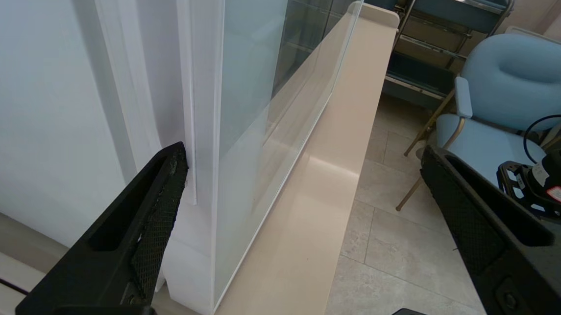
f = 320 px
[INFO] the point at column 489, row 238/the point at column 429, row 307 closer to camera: the point at column 489, row 238
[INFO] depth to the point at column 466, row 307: 141 centimetres
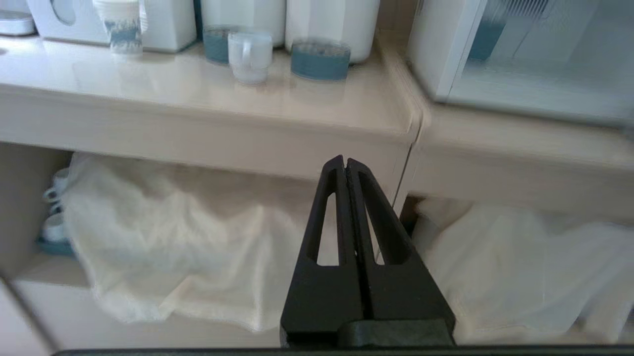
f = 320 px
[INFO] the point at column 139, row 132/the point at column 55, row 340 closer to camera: the point at column 139, row 132
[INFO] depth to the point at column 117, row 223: 75 centimetres
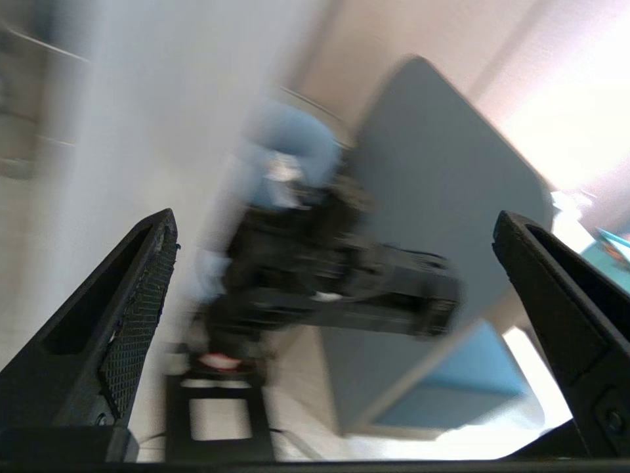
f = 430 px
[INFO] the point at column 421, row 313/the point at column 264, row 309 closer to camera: the point at column 264, row 309
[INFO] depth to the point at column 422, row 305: 61 centimetres
